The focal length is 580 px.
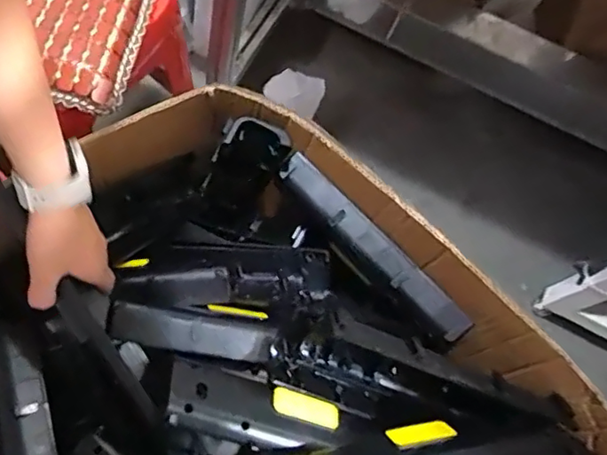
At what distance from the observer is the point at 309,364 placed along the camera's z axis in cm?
52.2

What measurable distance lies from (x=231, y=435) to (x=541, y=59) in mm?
973

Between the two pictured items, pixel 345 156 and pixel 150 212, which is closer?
pixel 345 156

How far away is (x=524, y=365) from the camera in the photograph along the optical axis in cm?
57.6

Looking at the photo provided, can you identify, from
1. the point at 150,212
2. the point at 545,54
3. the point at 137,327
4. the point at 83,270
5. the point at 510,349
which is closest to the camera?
the point at 83,270

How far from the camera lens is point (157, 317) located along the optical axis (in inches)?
20.57

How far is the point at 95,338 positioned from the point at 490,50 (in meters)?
0.98

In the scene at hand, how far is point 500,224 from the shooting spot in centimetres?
128.4

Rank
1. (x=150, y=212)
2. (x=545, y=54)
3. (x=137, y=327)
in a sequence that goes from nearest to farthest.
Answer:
(x=137, y=327) → (x=150, y=212) → (x=545, y=54)

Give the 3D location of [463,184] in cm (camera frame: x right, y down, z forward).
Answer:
(33.4, -9.2, 133.2)

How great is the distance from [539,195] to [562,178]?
49mm

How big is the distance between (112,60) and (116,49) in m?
0.02

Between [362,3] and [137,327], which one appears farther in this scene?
[362,3]

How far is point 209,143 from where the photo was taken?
65.2 centimetres

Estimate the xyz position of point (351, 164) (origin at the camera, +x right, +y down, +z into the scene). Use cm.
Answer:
(4.3, -6.1, 57.7)

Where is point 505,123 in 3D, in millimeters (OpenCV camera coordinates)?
(407, -216, 1301)

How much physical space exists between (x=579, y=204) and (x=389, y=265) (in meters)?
0.75

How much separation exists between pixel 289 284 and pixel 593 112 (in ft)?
2.71

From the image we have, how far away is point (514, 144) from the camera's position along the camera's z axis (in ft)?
4.24

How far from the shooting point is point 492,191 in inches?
51.47

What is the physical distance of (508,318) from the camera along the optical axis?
556 millimetres

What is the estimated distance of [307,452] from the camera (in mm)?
468

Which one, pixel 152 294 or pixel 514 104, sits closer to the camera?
pixel 152 294
